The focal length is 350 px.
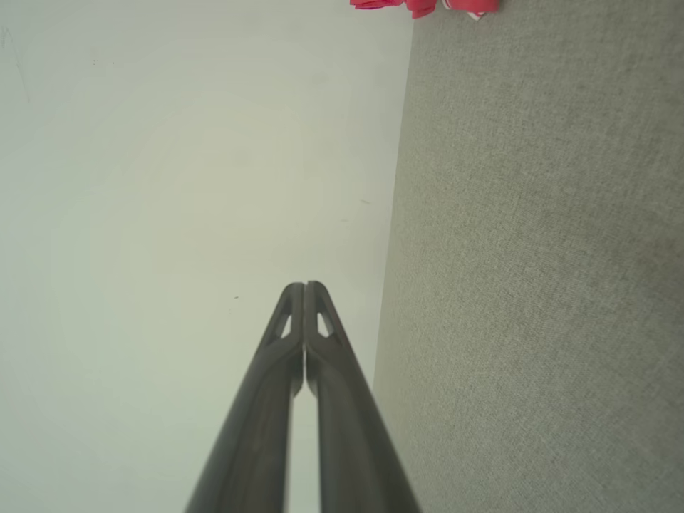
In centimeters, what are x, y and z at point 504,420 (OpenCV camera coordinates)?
(9.4, 9.6, 20.3)

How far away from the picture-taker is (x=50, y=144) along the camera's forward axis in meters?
0.51

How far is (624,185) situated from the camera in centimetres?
14.0

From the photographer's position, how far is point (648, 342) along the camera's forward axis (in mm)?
129

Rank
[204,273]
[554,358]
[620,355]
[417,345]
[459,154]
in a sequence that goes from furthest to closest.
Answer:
[204,273] → [417,345] → [459,154] → [554,358] → [620,355]

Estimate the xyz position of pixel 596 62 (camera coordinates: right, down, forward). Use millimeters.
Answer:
(103, -79, 153)

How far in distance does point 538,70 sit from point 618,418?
16.3 cm

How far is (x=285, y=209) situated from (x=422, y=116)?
12.33 inches

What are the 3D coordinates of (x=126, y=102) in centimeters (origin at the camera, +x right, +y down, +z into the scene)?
(-31.6, -22.5, 50.6)

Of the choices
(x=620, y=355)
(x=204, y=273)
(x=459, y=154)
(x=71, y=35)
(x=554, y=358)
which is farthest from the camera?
(x=204, y=273)

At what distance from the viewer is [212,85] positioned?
20.33 inches

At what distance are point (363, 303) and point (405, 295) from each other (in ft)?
1.05

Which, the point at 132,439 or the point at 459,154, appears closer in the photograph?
the point at 459,154

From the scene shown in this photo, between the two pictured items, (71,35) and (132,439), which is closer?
(71,35)

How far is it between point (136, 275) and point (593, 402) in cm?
65.7

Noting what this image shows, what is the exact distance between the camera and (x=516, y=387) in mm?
194

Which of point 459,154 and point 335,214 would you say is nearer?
point 459,154

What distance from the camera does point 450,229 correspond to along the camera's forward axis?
27.1cm

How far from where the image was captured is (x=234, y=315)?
2.144ft

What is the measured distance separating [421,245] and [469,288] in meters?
0.09

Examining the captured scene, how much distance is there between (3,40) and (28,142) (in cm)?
13.2

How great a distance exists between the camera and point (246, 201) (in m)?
0.58

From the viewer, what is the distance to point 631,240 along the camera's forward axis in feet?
0.45
